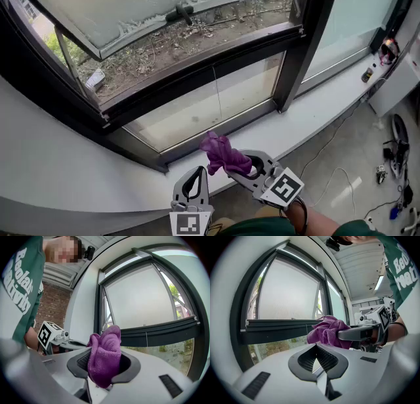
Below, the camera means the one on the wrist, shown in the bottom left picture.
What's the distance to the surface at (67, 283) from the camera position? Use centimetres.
102.4 cm
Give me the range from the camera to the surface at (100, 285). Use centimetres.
65.5 cm
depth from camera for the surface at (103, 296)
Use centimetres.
66.9 cm
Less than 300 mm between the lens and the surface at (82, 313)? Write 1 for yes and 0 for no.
0
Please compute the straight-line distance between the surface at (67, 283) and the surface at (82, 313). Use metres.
1.448 m
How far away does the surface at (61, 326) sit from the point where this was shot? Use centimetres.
103.9 cm
